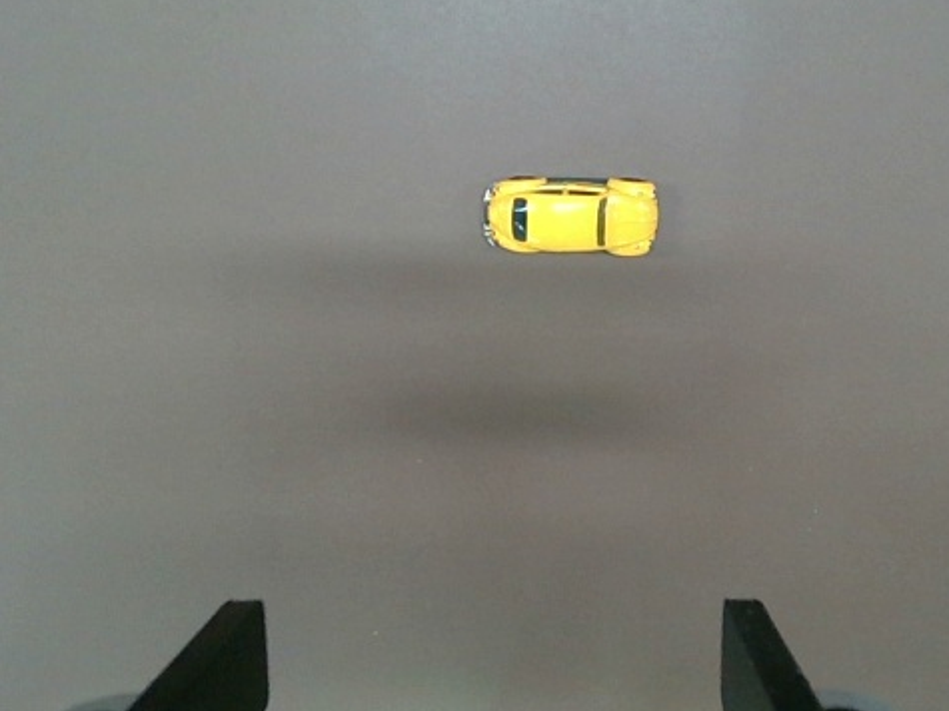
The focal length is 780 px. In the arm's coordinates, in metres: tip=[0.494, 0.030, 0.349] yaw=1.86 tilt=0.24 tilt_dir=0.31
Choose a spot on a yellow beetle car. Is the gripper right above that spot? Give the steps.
Yellow beetle car: at (532, 212)
Where the gripper would land: (524, 249)
Offset right in the image ≈ 0.005 m
Offset up in the image ≈ 0.024 m
Image right, in the arm's axes = (cos(yaw), sin(yaw)) = (cos(1.86), sin(1.86)) = (-0.285, 0.958)
Image up, in the arm's axes = (-sin(yaw), cos(yaw)) = (-0.958, -0.285)
Move = offset right × image right + offset up × image up = 0.005 × (-0.285, 0.958) + 0.024 × (-0.958, -0.285) = (-0.024, -0.002) m
New position = tip + move = (0.494, 0.030) + (-0.024, -0.002) = (0.470, 0.028) m
Distance to move = √((-0.024)² + (-0.002)²) = 0.024 m
Lined up (within 0.02 m)? 0.024 ≥ 0.02, so no
